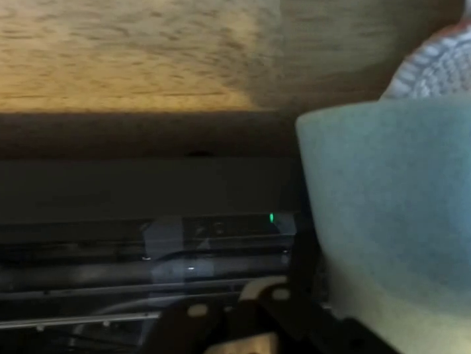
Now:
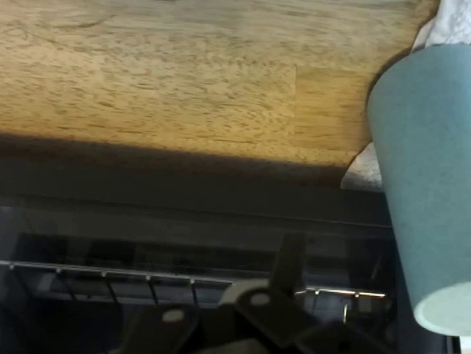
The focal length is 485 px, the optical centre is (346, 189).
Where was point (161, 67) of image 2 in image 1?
[33, 4]
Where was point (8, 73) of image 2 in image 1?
out of view
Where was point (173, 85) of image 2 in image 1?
[66, 28]
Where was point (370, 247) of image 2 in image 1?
hidden
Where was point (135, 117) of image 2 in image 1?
[23, 77]
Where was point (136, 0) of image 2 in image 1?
out of view
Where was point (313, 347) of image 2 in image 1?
on the gripper
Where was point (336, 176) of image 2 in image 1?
hidden
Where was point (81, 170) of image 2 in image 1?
out of view
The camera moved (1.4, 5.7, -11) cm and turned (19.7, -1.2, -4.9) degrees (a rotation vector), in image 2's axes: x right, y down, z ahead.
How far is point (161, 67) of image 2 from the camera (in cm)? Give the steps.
Same point in image 1: (33, 4)
Lens distortion: small
With the camera's turn undone = (33, 4) rotated by (-19.7, 1.2, 4.9) degrees = (78, 157)
Shift in y = 157 - 67 = 90 px
Pixels from centre = 157 - 189 = -32 px
Depth = (focal length * move down - pixels from centre * move ahead) / shift = (485 * 5.7 - (-32) * (-11)) / 90 = (2764.5 - 352) / 90 = 2412.5 / 90 = 26.8 cm
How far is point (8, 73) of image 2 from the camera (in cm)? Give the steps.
Same point in image 1: out of view, so can't triangulate
Estimated depth ≈ 27.3 cm
